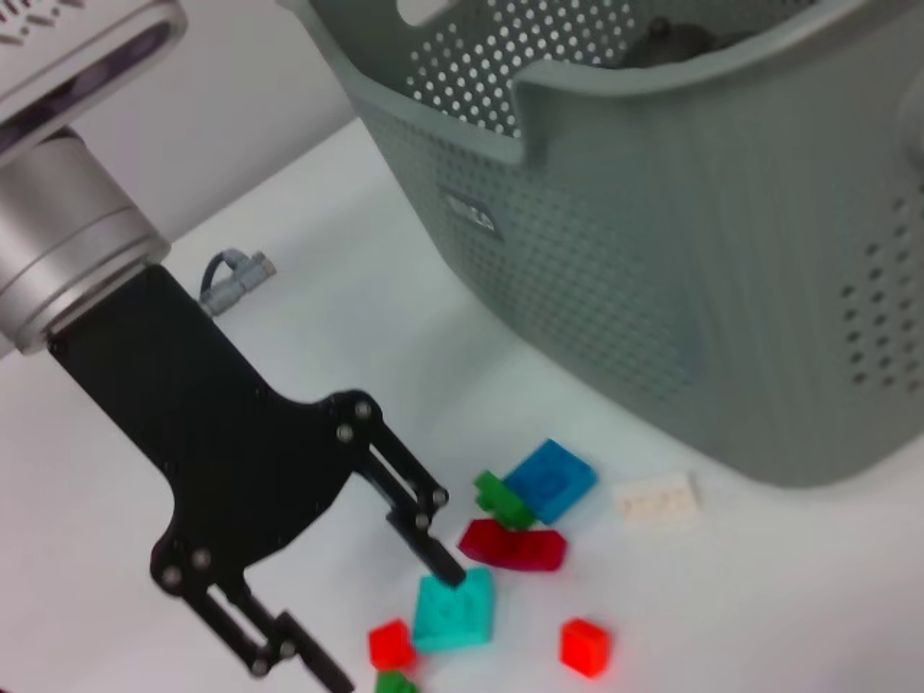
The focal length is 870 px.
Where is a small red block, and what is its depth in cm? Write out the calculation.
Pixel: (583, 644)
Opposite edges: (562, 636), (609, 659)
Apparent size = √((609 − 562)² + (659 − 636)²) = 52 px
Real size ≈ 1.8 cm
Distance from the camera = focal length × real size ÷ apparent size = 870 × 1.8 ÷ 52 = 30.1 cm
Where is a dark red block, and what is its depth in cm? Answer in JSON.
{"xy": [513, 545], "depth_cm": 37.0}
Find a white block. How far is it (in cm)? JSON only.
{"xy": [656, 500], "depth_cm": 35.7}
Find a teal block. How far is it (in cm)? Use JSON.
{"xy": [454, 608], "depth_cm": 35.8}
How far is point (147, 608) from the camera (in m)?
0.456
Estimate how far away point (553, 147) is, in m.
0.276
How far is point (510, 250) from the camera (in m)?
0.380
